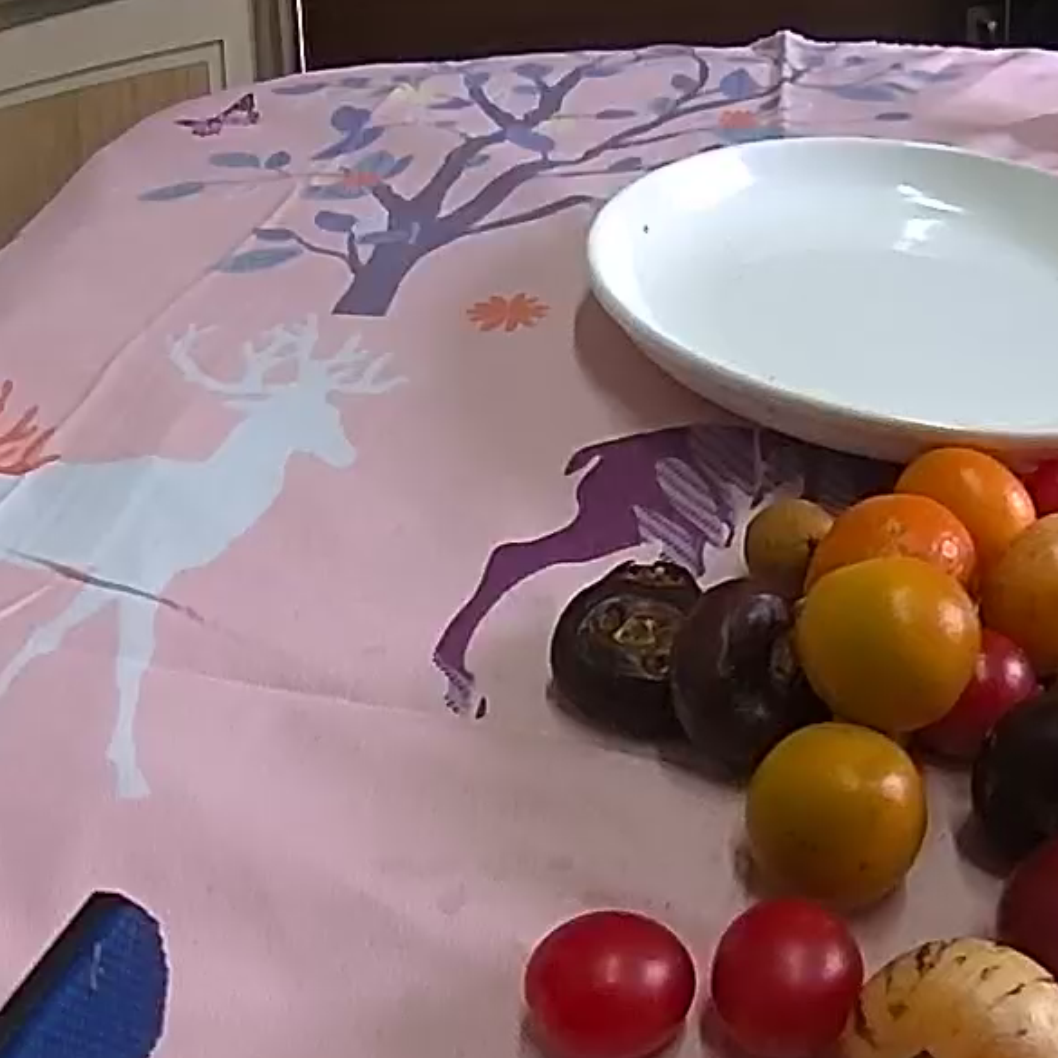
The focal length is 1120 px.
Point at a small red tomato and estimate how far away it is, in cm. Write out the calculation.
Position in the image: (608, 984)
Edges: (525, 988), (695, 988)
Size in the image = 695 - 525 = 170 px
True size ≈ 3.1 cm
Depth = focal length * true size / size in the image = 1120 * 3.1 / 170 = 20.4 cm
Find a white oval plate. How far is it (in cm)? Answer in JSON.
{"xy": [888, 299], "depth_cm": 42.7}
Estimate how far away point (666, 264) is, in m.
0.43
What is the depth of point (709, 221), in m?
0.46
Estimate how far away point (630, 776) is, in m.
0.26
